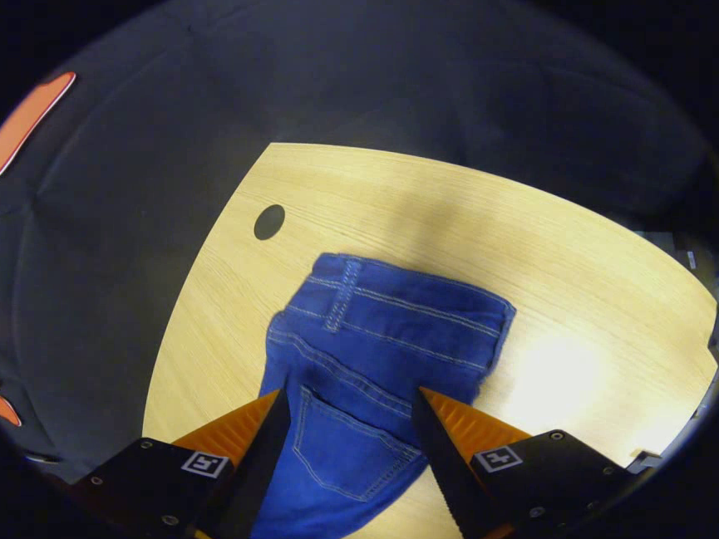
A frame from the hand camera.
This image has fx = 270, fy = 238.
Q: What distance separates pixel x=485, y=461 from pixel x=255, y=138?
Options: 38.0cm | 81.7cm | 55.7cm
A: 55.7cm
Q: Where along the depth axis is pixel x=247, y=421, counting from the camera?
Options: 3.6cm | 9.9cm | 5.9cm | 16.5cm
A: 9.9cm
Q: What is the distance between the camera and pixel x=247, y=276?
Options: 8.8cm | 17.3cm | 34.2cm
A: 34.2cm
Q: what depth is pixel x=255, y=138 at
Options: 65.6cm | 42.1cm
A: 42.1cm
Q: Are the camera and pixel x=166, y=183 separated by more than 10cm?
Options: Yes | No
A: Yes
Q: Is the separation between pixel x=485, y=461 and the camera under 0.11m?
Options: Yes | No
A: Yes
